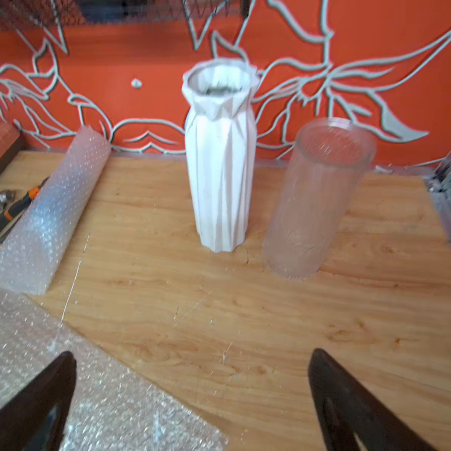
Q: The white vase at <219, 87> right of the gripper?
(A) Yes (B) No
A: A
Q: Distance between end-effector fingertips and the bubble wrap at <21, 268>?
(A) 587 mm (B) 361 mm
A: B
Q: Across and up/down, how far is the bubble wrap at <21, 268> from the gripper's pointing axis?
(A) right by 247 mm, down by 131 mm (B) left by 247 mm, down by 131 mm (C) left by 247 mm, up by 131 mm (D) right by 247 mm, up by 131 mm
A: B
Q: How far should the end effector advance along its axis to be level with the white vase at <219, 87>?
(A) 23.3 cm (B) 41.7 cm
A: A
